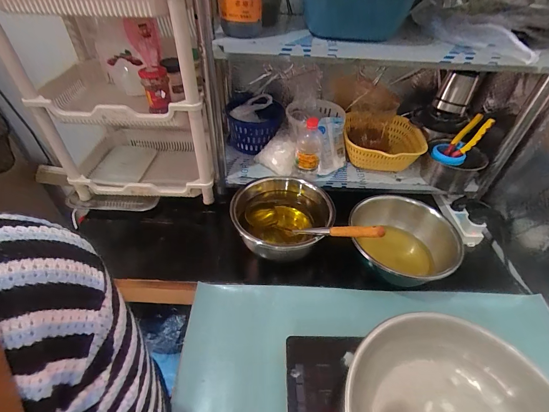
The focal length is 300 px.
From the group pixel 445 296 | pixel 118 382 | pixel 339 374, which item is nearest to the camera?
pixel 118 382

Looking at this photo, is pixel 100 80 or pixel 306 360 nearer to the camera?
pixel 306 360

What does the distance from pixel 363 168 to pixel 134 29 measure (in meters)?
0.71

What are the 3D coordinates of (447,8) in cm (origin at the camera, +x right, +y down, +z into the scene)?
(35.8, -41.0, 62.0)

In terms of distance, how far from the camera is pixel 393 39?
66.4 cm

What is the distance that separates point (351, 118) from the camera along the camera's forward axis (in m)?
1.00

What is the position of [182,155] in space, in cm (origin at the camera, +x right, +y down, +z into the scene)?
(-32.8, -17.9, 106.7)

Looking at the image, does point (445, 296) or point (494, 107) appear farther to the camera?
point (494, 107)

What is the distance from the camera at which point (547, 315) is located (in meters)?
0.66

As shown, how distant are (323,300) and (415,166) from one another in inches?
21.10

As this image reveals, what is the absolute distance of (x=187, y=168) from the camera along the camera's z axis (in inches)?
39.91

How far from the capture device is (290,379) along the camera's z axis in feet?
1.61

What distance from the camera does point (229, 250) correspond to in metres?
0.82

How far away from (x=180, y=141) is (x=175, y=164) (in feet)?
0.30

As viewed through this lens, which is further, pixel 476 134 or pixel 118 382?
pixel 476 134

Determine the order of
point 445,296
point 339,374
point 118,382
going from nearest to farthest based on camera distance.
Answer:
point 118,382 < point 339,374 < point 445,296

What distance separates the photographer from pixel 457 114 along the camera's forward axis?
880 mm

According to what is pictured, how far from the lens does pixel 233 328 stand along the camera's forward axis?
636mm

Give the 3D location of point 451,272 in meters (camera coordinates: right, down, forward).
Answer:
(0.373, 0.139, 0.630)

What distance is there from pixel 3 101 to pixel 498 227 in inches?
60.04

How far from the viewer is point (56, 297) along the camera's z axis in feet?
0.51

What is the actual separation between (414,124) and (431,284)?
500mm
